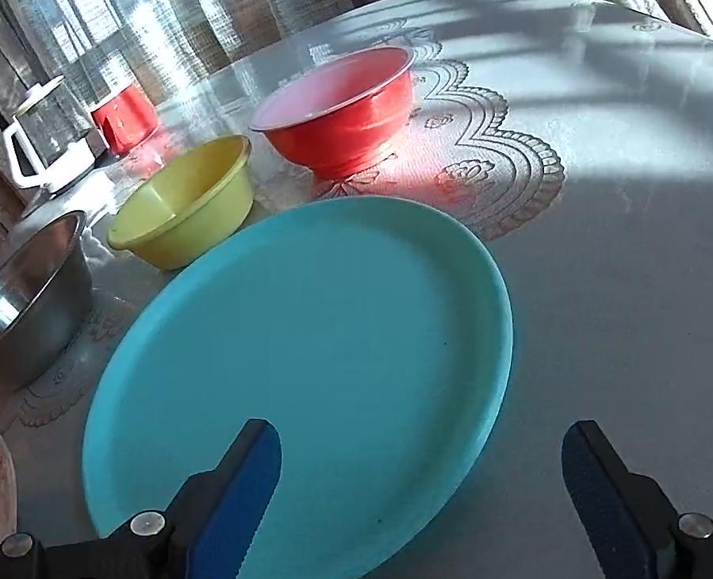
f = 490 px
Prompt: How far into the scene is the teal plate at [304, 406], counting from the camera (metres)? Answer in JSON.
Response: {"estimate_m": 0.184}

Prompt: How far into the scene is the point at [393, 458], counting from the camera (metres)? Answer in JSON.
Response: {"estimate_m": 0.152}

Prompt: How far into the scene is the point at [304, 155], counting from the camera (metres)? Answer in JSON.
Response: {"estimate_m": 0.287}

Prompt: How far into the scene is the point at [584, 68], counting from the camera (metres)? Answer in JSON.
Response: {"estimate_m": 0.301}

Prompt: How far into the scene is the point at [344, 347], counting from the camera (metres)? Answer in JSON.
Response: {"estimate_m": 0.197}

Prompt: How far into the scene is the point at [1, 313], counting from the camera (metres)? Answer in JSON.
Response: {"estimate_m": 0.350}

